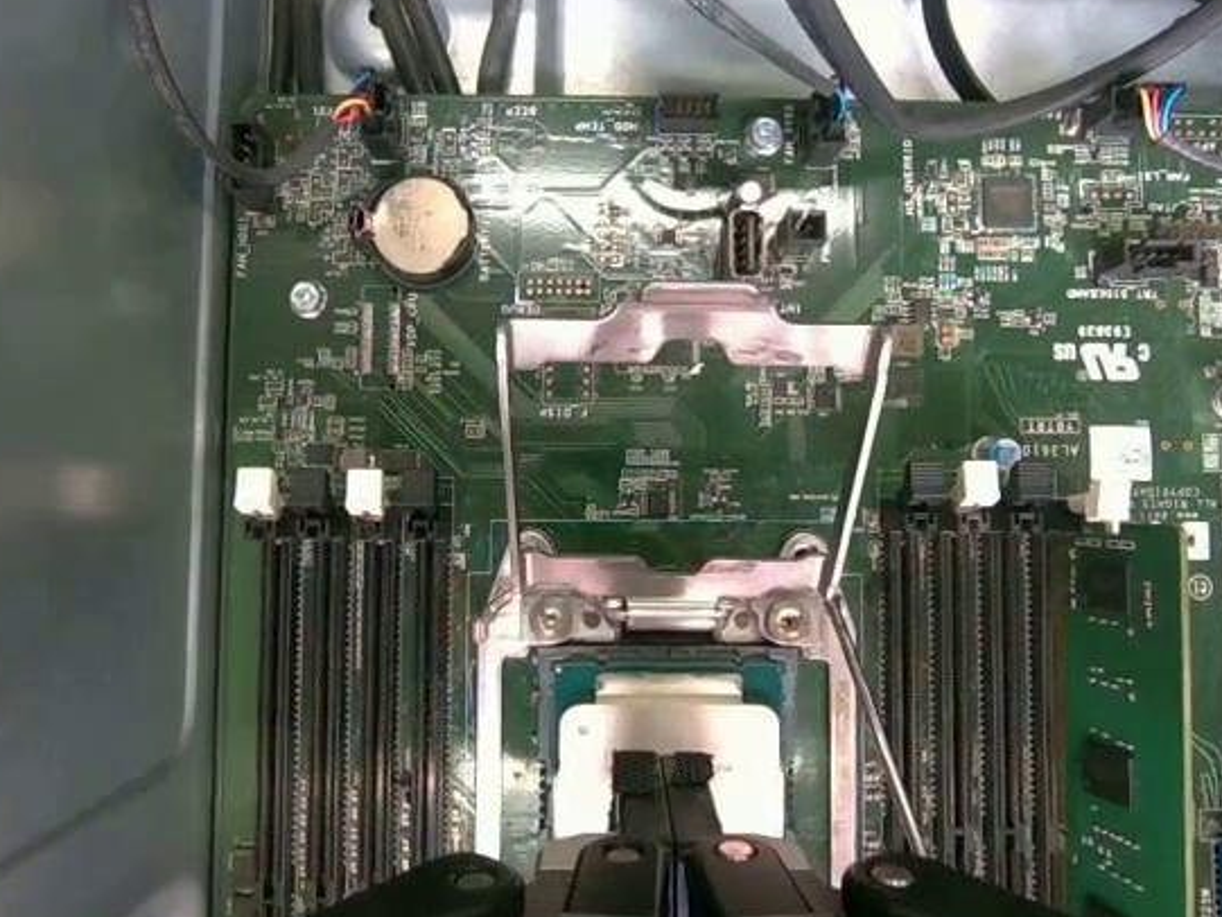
width of the coin battery?
About 2.2cm.
I'd like the distance from the camera to the green memory card.
About 15.8cm.
For this image, determine the depth of the coin battery.
About 18.0cm.
